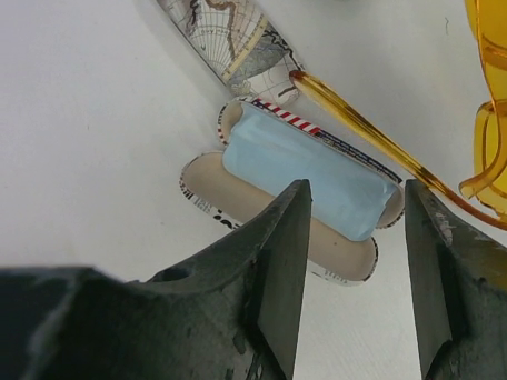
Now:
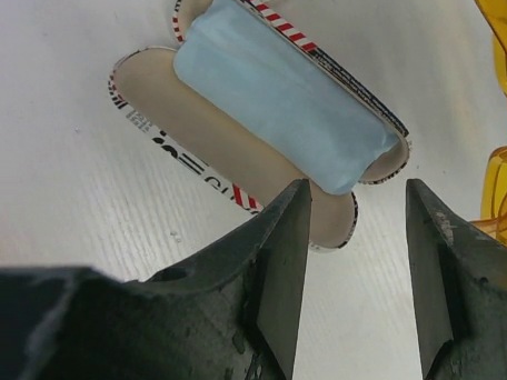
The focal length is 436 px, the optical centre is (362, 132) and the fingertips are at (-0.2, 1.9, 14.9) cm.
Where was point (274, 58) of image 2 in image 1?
[291, 143]
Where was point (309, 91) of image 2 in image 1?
[322, 163]
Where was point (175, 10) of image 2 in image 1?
[218, 123]
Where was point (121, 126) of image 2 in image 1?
[191, 212]
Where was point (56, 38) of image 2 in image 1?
[141, 158]
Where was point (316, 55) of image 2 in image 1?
[320, 135]
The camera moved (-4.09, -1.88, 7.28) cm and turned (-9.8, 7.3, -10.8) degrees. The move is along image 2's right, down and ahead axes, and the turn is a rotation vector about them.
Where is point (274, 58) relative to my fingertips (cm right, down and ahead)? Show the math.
Match in image 1: (291, 143)
Lens distortion: small
Corrected for the turn = (291, 143) rotated by (9.8, -7.3, 10.8) degrees = (238, 48)
Disparity in x = 238 - 274 = -36 px
Pixels from centre = 238 - 362 = -124 px
Depth = (focal length * move right - pixels from centre * move ahead) / disparity = (436 * (-4.09) - (-124) * 7.28) / (-36) = (-1783.24 - (-902.72)) / (-36) = -880.52 / (-36) = 24.5 cm
Right of the camera = (x - centre x) * depth / focal length = (274 - 362) * 24.5 / 436 = -4.9 cm
Down from the camera = (y - centre y) * depth / focal length = (58 - 132) * 24.5 / 436 = -4.2 cm
From the fingertips = (right, down, depth) - fingertips = (-4.9, -4.2, 24.5) - (-0.2, 1.9, 14.9) = (-4.7, -6.1, 9.6) cm
Between the fingers? no
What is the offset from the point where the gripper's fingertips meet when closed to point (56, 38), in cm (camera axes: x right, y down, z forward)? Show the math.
Match in image 1: (141, 158)
Lens distortion: too large to triangulate
Estimated depth ≈ 24.6 cm
Right of the camera ≈ -17.6 cm
Down from the camera ≈ -5.4 cm
From the fingertips = (right, down, depth) - fingertips = (-17.6, -5.4, 24.6) - (-0.2, 1.9, 14.9) = (-17.4, -7.3, 9.7) cm
Between the fingers? no
